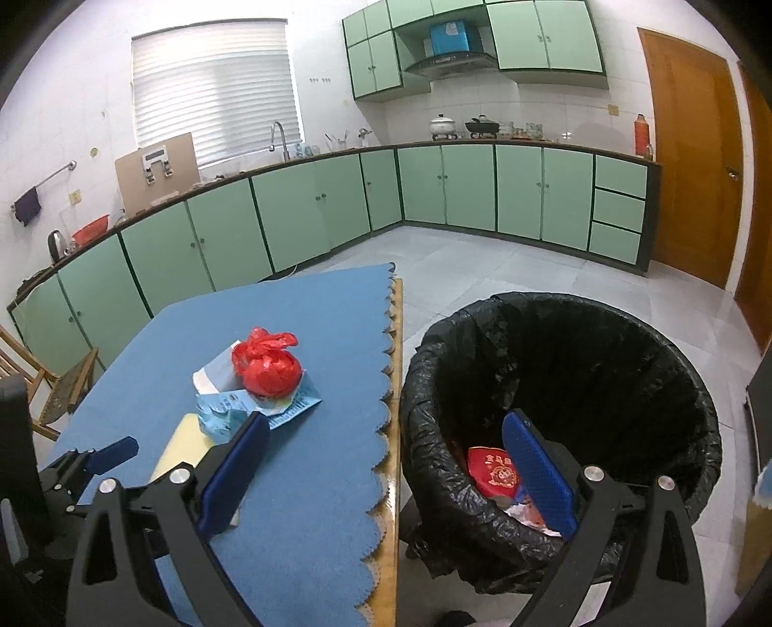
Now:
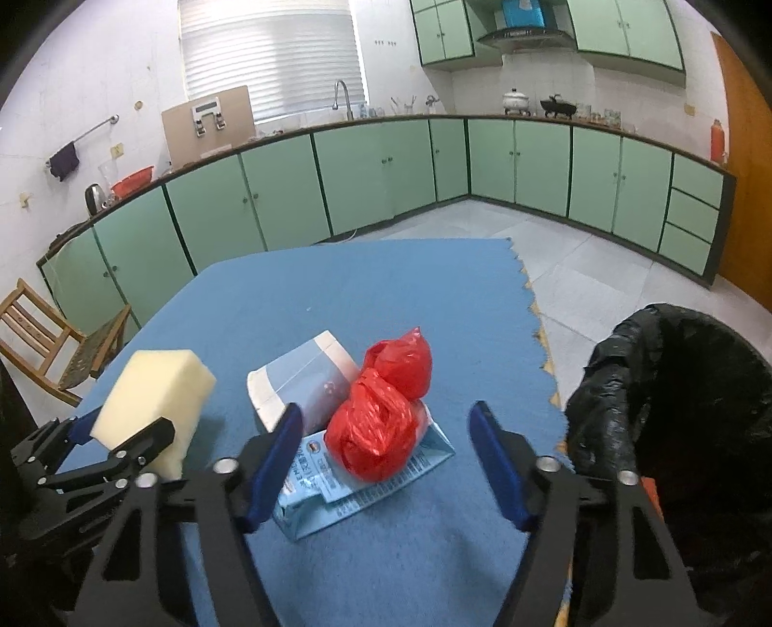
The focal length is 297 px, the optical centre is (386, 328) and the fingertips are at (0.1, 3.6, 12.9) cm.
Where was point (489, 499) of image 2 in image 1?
[331, 435]
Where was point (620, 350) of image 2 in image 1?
[438, 331]
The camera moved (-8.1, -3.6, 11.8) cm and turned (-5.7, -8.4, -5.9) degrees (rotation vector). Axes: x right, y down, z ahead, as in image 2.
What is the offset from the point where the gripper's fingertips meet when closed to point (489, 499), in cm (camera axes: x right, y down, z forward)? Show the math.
Same point in image 1: (331, 435)
Lens distortion: too large to triangulate
Depth by eye ≈ 14.2 cm
Right of the camera ≈ 5.9 cm
Down from the camera ≈ 9.8 cm
From the fingertips = (right, down, depth) - fingertips = (5.9, 9.8, 14.2) - (0.1, 3.6, 12.9) = (5.8, 6.2, 1.3) cm
If I closed now, would that point be between the fingertips? no
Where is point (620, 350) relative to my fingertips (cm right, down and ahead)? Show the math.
Same point in image 1: (438, 331)
Lens distortion: too large to triangulate
Depth by eye ≈ 17.3 cm
Right of the camera ≈ 17.7 cm
Down from the camera ≈ 1.7 cm
From the fingertips = (right, down, depth) - fingertips = (17.7, 1.7, 17.3) - (0.1, 3.6, 12.9) = (17.6, -1.9, 4.4) cm
If I closed now, would that point be between the fingertips? no
